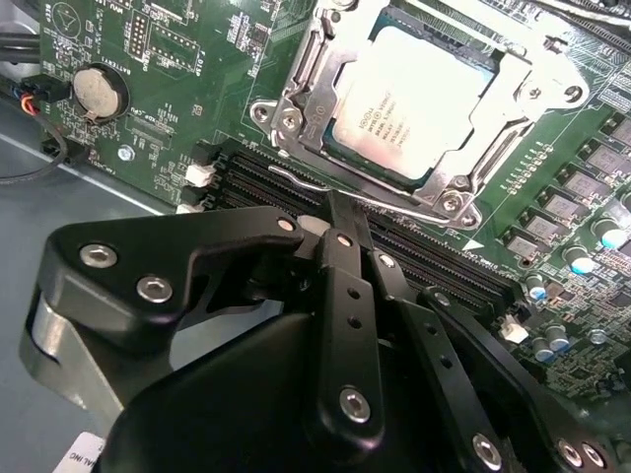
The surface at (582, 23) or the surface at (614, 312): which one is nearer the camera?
the surface at (582, 23)
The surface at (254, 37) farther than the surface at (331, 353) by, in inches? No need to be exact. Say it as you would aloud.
three inches
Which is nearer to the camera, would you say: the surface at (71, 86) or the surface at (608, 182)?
the surface at (608, 182)
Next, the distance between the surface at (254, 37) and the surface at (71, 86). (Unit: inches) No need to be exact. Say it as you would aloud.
three inches
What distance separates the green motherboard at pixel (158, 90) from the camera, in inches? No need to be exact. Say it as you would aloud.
six inches
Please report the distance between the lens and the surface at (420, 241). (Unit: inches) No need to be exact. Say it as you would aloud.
seven inches
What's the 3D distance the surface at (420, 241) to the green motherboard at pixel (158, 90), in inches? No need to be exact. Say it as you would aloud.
five inches
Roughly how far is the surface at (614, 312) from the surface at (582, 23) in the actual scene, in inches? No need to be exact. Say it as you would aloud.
five inches
